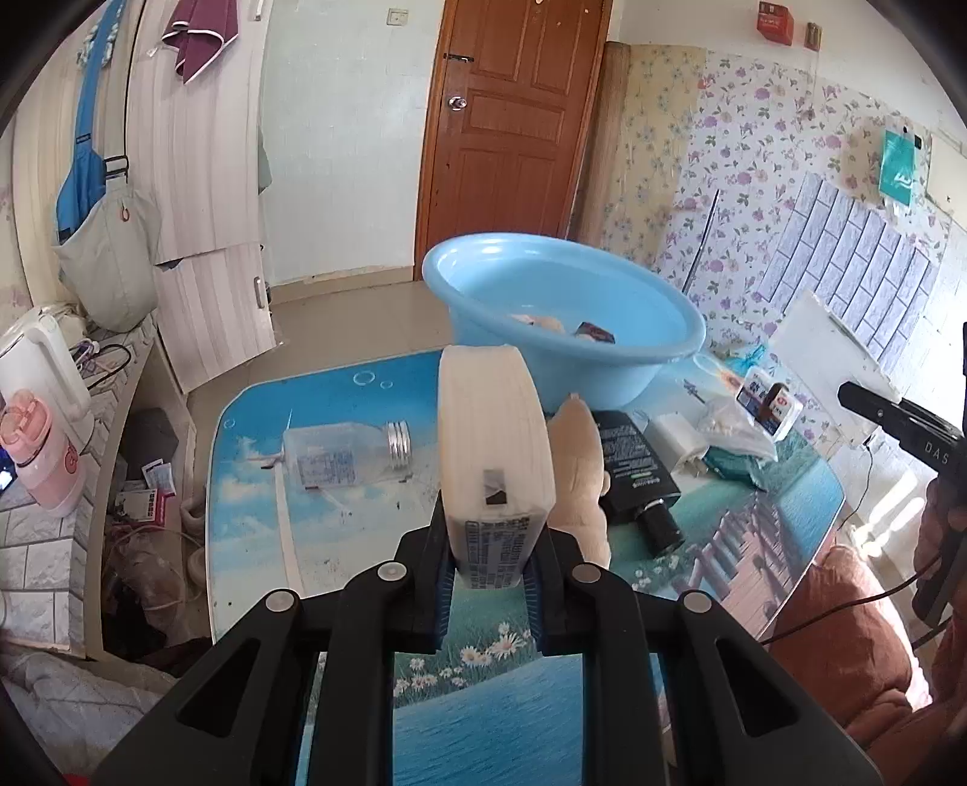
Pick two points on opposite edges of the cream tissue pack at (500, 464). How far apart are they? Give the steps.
True span ≈ 2.1 cm
Opposite edges: (440, 469), (551, 461)
Span in the image = √((551 - 440)² + (469 - 461)²) = 111 px
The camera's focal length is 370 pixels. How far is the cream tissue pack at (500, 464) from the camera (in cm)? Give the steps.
Depth = focal length · true span / span in the image = 370 · 2.1 / 111 = 7.0 cm
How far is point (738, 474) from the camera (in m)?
0.261
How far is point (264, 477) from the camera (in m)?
0.219
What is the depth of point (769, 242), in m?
1.024
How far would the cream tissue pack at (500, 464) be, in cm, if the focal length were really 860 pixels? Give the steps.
Depth = focal length · true span / span in the image = 860 · 2.1 / 111 = 16.3 cm
